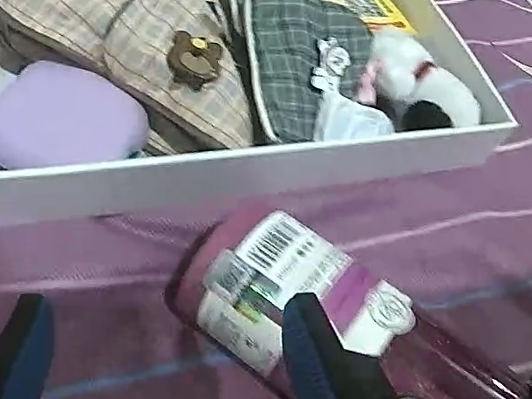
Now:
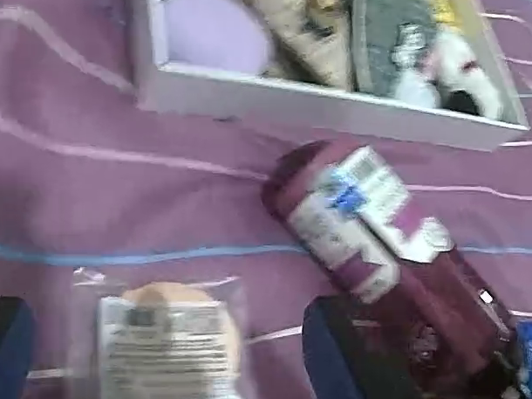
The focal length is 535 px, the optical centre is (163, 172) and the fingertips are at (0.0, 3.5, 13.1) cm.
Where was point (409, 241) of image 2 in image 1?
[351, 327]
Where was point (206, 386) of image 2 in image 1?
out of view
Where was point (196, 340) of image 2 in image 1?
out of view
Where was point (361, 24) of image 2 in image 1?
[255, 55]
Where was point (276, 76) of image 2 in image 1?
[153, 150]
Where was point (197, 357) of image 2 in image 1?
out of view
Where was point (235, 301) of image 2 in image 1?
out of view
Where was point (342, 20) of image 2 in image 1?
[227, 58]
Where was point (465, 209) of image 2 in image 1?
[456, 249]
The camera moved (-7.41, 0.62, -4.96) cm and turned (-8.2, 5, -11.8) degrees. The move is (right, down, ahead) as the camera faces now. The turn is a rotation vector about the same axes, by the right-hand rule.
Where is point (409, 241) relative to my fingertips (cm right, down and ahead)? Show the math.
Match in image 1: (351, 327)
Lens distortion: too large to triangulate
Depth by eye ≈ 22.2 cm
Right of the camera ≈ 11.1 cm
Down from the camera ≈ 3.1 cm
From the fingertips = (right, down, depth) - fingertips = (11.1, 3.1, 22.2) - (0.0, 3.5, 13.1) = (11.1, -0.4, 9.1) cm
Is that point where the fingertips would close? no
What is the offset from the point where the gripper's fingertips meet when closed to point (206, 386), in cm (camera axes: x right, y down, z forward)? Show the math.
Match in image 1: out of view, so can't triangulate
Depth by eye ≈ 19.5 cm
Right of the camera ≈ 1.7 cm
Down from the camera ≈ 8.3 cm
From the fingertips = (right, down, depth) - fingertips = (1.7, 8.3, 19.5) - (0.0, 3.5, 13.1) = (1.7, 4.8, 6.4) cm
Is that point where the fingertips would close? no
